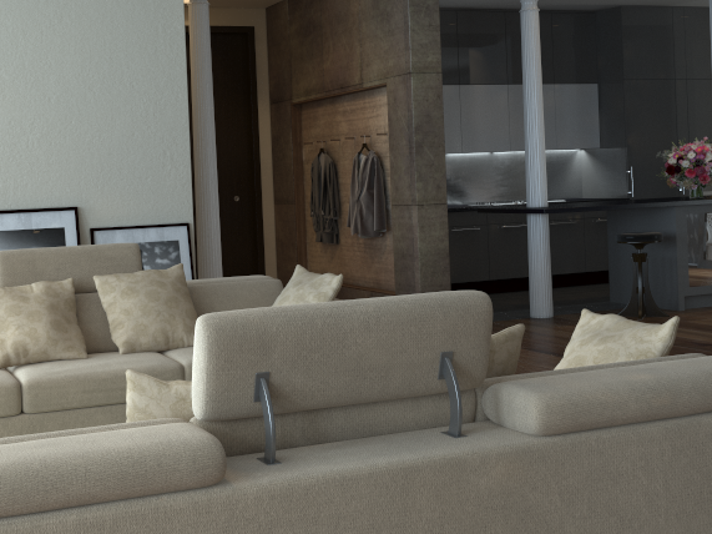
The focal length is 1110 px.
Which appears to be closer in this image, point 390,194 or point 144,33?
point 144,33

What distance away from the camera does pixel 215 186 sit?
323 inches

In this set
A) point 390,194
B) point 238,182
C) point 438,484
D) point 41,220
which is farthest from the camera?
point 238,182

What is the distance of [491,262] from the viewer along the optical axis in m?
11.5

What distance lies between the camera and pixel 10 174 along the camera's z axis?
23.4 feet

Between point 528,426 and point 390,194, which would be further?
point 390,194

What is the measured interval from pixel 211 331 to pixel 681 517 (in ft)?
4.38

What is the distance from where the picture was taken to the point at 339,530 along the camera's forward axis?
254 centimetres

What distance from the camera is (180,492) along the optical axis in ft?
7.86

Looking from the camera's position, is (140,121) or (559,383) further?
(140,121)

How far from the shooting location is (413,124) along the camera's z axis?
8427 mm

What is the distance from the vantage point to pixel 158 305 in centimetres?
579

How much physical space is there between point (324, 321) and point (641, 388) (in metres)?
0.85

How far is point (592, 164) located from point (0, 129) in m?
7.52

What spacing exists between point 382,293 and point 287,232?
6.62 ft

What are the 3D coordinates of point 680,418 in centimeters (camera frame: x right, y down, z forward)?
(84, 39, 298)

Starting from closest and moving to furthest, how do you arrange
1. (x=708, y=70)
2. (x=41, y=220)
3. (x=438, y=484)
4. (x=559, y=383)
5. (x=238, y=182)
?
(x=438, y=484)
(x=559, y=383)
(x=41, y=220)
(x=238, y=182)
(x=708, y=70)

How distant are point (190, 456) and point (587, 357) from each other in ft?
5.62

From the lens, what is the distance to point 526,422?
2.81 metres

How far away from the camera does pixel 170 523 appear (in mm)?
2363

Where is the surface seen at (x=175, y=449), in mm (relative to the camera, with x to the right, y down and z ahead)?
(-388, 391, 2378)

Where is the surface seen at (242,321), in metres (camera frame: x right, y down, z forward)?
(-0.27, 0.13, 2.59)

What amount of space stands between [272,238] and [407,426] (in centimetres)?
828
